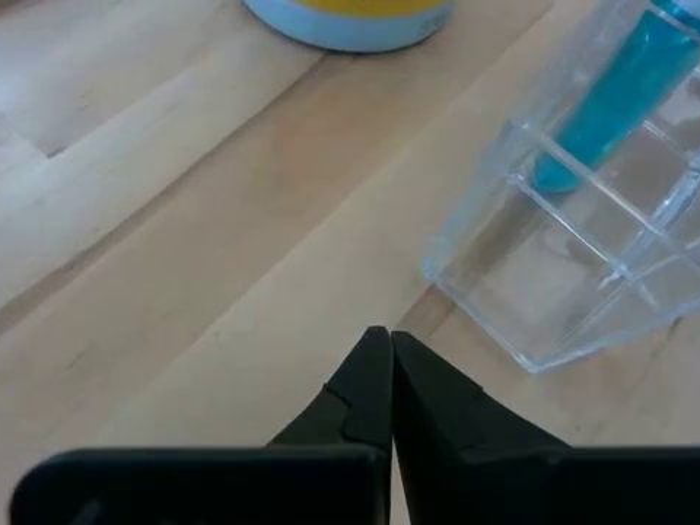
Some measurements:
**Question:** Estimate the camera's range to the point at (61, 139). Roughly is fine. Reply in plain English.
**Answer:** From where the picture was taken, the point at (61, 139) is about 182 millimeters away.

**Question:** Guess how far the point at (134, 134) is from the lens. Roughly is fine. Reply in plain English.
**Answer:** The z-distance from the camera to the point at (134, 134) is 188 millimeters.

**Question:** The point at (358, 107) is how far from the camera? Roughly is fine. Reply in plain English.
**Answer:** The camera sees the point at (358, 107) at a depth of 211 millimeters.

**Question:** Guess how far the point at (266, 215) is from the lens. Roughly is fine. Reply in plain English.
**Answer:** The range from the camera to the point at (266, 215) is 182 millimeters.

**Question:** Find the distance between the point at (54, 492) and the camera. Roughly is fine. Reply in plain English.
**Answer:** The point at (54, 492) has a depth from the camera of 35 millimeters.

